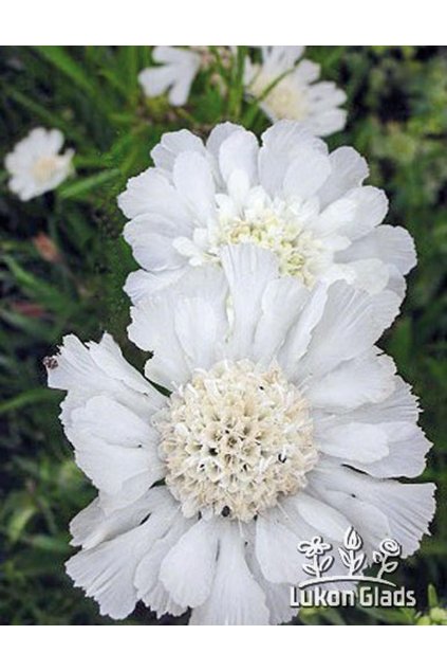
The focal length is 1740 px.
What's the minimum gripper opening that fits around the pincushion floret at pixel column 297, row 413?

0.075 m

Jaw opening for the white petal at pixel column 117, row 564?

0.011 m

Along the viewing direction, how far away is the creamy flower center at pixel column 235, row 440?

0.302 m

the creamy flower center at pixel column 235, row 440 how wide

0.028 m

